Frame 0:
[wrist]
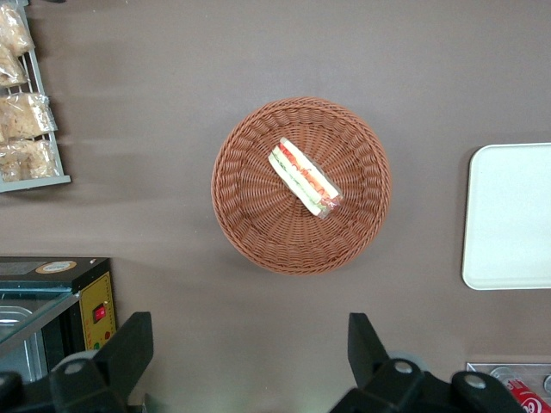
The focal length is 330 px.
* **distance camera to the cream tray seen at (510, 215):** 59 centimeters
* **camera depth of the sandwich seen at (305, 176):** 50 centimeters
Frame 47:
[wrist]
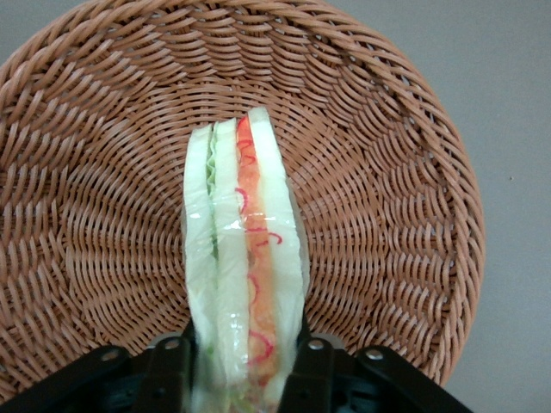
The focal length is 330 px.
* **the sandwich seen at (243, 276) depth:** 13 centimeters
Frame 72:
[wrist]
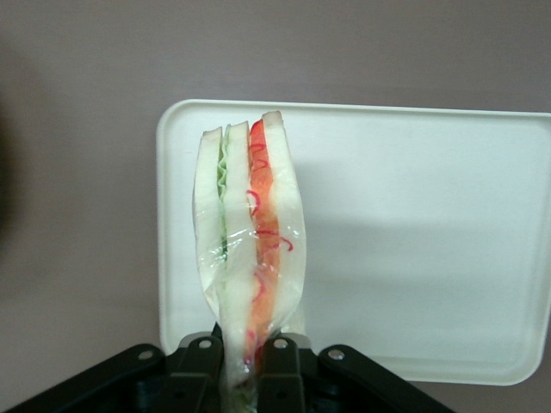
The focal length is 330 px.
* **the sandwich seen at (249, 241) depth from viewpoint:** 14 centimeters
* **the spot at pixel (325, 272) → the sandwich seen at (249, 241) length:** 21 centimeters
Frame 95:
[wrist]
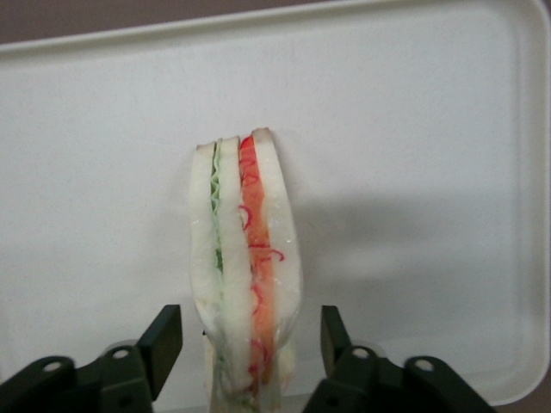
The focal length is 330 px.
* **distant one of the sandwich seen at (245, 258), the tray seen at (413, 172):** the tray
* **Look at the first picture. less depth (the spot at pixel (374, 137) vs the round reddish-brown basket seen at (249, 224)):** the spot at pixel (374, 137)
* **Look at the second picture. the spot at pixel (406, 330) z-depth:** 20 centimeters
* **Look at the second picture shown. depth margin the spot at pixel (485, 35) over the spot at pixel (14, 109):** 5 centimeters
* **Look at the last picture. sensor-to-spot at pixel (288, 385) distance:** 23 centimeters
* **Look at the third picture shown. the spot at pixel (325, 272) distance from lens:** 33 centimeters
